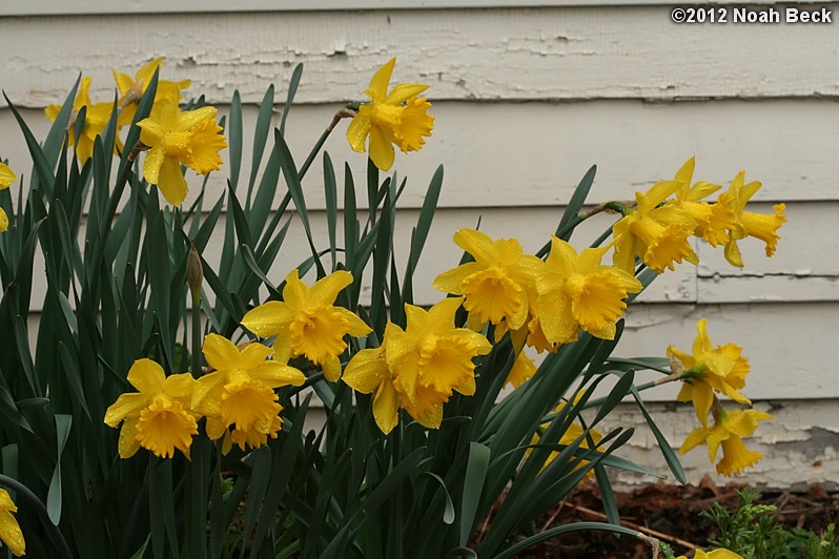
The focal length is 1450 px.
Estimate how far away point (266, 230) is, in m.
1.35
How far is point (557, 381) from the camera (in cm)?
126.8
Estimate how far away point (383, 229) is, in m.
1.23
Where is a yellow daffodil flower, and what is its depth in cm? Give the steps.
Pixel: (308, 322)
Opposite edges: (245, 314), (370, 331)
Apparent size = √((370 − 245)² + (331 − 314)²) = 126 px
Physical size ≈ 9.5 cm
Distance from the camera = focal length × physical size / apparent size = 1450 × 9.5 / 126 = 109.3 cm
